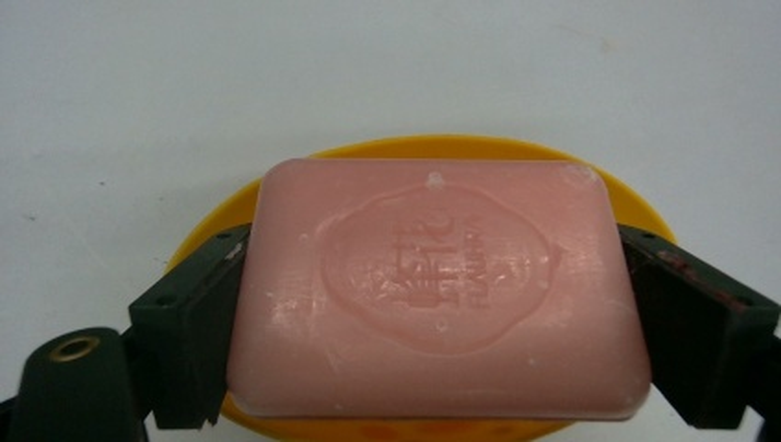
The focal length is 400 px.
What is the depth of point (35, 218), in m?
0.148
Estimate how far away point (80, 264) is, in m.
0.143
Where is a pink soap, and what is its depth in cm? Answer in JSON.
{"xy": [433, 286], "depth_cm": 7.2}
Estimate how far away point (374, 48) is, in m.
0.189
